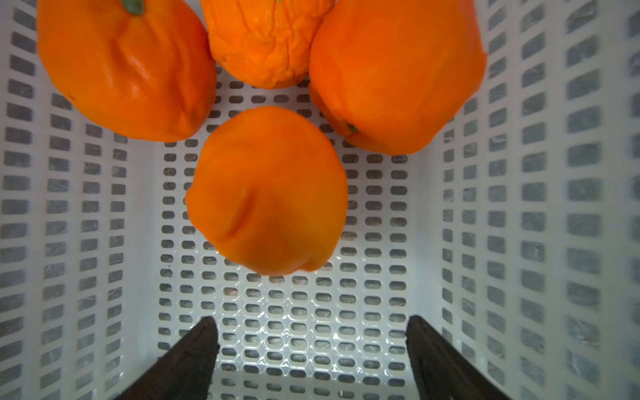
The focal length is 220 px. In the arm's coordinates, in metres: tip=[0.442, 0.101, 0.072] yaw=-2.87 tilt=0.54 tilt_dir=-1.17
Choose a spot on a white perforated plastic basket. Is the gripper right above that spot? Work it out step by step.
White perforated plastic basket: at (554, 207)
Going straight down, the gripper lands at: (321, 285)
Offset right in the picture: about 0.084 m
Offset up in the picture: about 0.047 m
Picture right, in the arm's axes = (cos(yaw), sin(yaw)) = (cos(-2.87), sin(-2.87)) = (-0.963, -0.268)
Picture up, in the arm's axes = (-sin(yaw), cos(yaw)) = (0.268, -0.963)
Move = offset right * picture right + offset up * picture up = 0.084 * (-0.963, -0.268) + 0.047 * (0.268, -0.963) = (-0.068, -0.068) m
Goal = tip + move = (0.442, 0.101) + (-0.068, -0.068) = (0.374, 0.033) m
Distance to move = sqrt((-0.068)^2 + (-0.068)^2) = 0.096 m
Lined up (within 0.02 m)? 0.096 >= 0.02, so no
